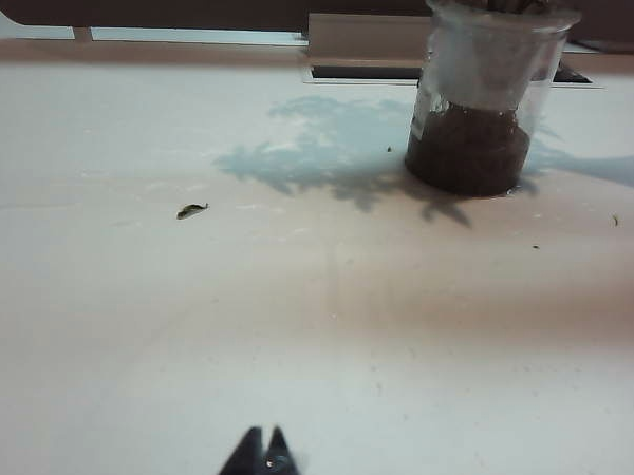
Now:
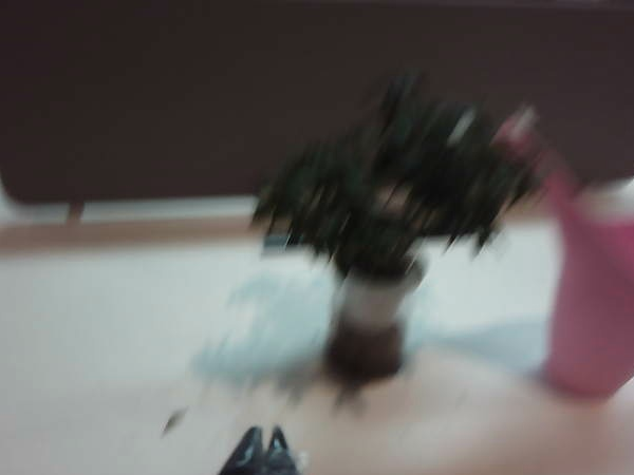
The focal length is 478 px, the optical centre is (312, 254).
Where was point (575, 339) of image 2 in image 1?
out of view
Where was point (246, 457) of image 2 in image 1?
on the gripper
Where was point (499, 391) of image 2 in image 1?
out of view
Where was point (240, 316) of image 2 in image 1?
[285, 125]
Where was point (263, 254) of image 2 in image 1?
[314, 78]
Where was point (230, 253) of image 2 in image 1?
[274, 74]
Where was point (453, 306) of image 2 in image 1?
[581, 136]
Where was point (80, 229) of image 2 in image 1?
[90, 45]
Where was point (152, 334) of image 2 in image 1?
[167, 132]
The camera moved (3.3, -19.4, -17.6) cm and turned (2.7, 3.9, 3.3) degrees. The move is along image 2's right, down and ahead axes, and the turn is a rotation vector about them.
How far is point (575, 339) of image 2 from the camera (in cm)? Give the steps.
In image 1: out of view, so can't triangulate
Depth: about 55.0 cm
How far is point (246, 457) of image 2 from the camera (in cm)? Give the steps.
In image 1: it moves with the camera, so can't triangulate
Depth: about 8.8 cm
